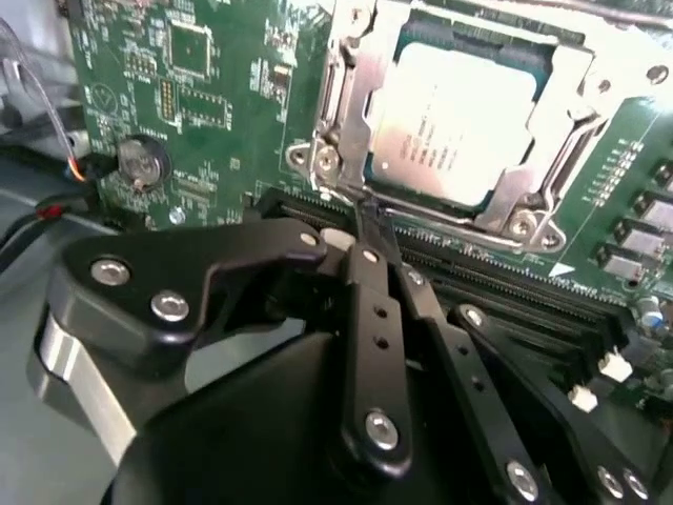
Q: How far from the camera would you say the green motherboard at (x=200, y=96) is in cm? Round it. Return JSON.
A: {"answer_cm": 15}
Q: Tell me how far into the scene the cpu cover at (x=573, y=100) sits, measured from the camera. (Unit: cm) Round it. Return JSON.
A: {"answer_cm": 11}
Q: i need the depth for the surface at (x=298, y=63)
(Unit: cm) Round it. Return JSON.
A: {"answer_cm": 14}
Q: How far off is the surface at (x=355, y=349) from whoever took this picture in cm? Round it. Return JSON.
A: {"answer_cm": 8}
